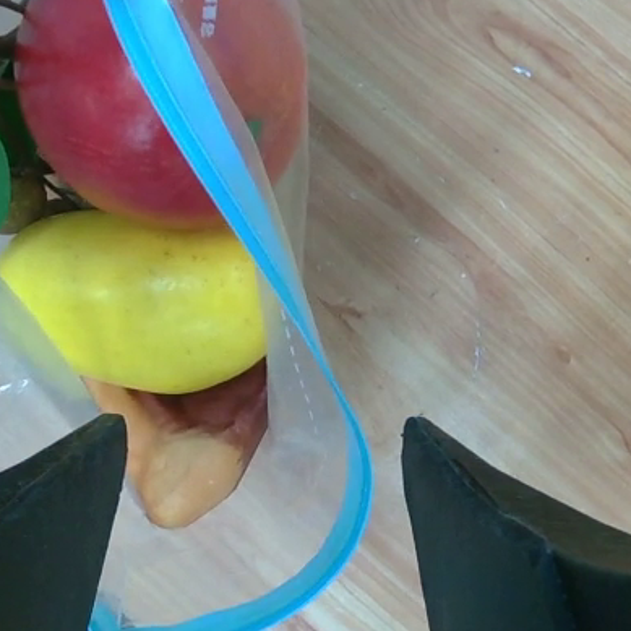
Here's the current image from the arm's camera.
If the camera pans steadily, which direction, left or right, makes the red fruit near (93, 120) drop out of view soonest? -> right
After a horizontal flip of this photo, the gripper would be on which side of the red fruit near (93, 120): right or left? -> left
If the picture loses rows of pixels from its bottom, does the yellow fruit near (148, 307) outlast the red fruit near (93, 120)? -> no
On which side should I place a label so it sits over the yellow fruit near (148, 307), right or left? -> left
